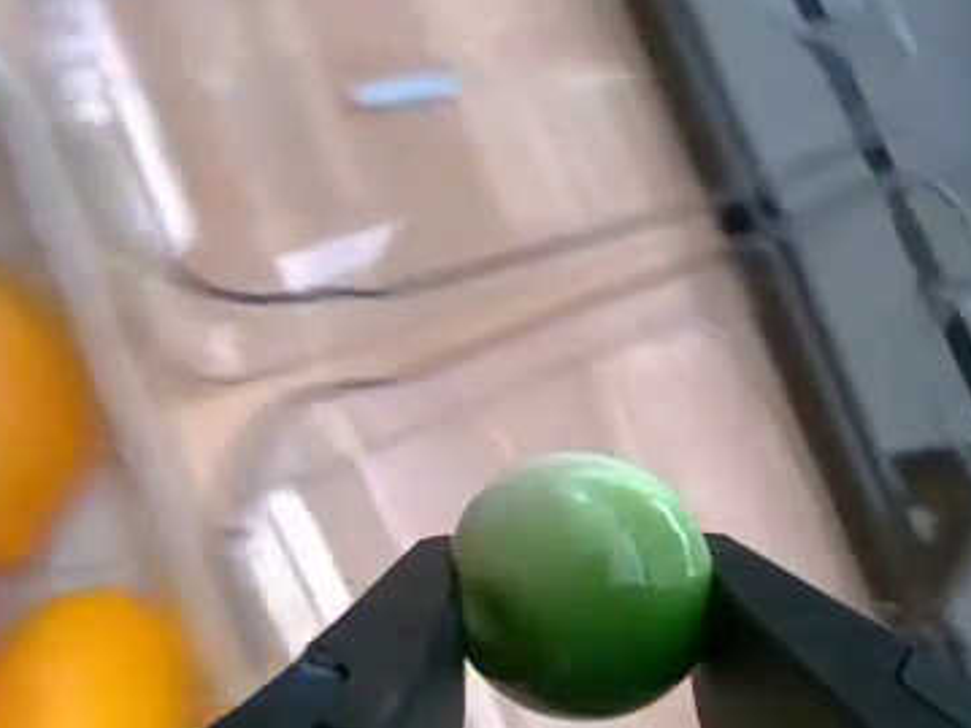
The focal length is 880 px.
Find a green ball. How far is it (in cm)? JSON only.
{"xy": [582, 580], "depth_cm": 8.9}
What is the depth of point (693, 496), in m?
0.35
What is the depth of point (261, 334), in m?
0.29
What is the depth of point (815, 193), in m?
0.36
